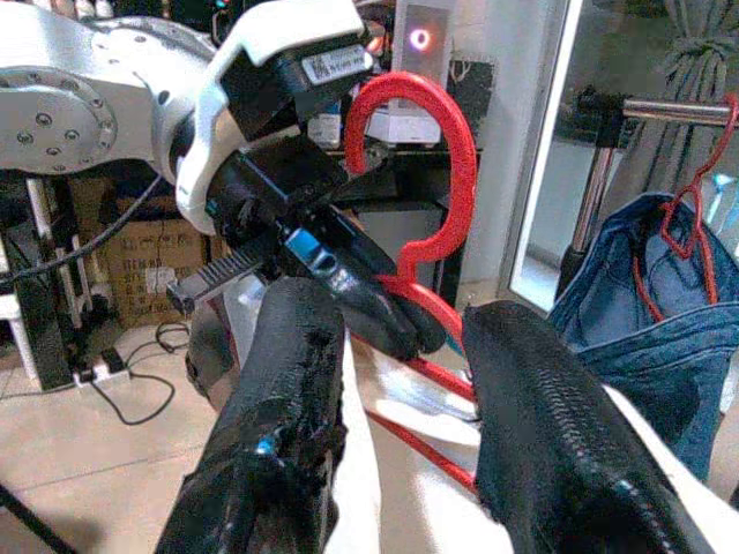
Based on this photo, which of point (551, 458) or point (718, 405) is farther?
point (718, 405)

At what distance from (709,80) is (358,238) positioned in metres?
1.258

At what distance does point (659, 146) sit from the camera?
3.856 feet

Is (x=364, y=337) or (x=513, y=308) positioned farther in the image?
(x=364, y=337)

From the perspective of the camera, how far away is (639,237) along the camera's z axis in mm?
562

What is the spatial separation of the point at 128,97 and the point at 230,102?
0.076m

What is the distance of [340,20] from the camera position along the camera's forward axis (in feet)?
0.486

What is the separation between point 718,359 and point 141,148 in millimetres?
409

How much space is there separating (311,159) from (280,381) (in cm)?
13.9

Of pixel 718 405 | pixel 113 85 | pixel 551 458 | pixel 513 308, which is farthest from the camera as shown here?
pixel 718 405

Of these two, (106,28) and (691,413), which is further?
(691,413)

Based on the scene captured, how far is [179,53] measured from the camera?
0.688 ft

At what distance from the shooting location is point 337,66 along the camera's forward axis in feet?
0.483

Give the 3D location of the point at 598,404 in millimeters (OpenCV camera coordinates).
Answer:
(31, 18, 63)

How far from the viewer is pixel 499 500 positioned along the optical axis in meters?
0.074

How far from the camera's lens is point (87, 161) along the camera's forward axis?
0.696 ft

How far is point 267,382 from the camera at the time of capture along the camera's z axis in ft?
0.211

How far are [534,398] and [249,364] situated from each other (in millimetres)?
42

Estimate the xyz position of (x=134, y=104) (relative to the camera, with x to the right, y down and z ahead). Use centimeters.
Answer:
(-10.5, -7.5, 20.4)

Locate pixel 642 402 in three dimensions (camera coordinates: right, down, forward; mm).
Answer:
(243, 115, 414)

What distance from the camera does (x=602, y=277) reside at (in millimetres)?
572

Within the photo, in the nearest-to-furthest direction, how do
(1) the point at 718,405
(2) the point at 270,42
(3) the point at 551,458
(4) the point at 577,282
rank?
(3) the point at 551,458
(2) the point at 270,42
(1) the point at 718,405
(4) the point at 577,282

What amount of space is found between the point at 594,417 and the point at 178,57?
0.221 metres
